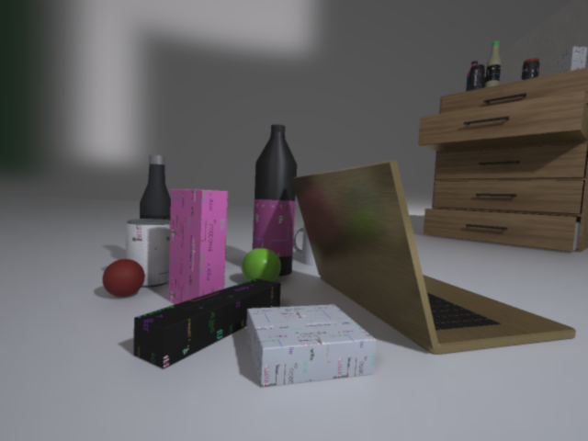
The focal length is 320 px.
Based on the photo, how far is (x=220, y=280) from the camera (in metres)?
0.429

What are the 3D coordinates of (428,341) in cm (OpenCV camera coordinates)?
(14.4, 12.9, 34.0)

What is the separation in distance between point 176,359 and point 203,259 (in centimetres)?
13.6

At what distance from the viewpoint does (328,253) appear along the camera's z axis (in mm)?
553

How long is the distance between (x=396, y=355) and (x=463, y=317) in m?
0.147

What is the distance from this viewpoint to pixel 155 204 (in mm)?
611

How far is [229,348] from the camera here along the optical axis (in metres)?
0.333

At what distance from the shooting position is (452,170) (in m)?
1.639

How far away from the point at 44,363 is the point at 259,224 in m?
0.413

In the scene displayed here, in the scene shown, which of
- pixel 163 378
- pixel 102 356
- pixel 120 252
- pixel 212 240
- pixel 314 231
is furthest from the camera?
pixel 120 252

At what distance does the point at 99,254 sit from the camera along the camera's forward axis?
77.8cm

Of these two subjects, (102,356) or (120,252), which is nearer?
(102,356)

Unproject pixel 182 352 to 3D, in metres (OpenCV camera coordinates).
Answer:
(-0.107, 0.126, 0.304)

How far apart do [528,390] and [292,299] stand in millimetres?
306

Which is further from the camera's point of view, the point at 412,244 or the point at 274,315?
the point at 274,315

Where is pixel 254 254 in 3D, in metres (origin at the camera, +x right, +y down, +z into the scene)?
(-0.070, 0.061, 0.560)

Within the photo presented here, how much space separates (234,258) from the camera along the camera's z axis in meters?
0.815

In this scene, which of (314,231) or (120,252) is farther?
(120,252)

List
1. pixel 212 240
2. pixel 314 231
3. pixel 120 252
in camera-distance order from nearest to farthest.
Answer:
pixel 212 240 → pixel 314 231 → pixel 120 252

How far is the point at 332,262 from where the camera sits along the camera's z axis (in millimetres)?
550

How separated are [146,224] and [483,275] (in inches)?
29.34

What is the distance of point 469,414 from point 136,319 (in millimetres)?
297

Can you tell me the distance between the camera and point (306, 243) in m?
0.781
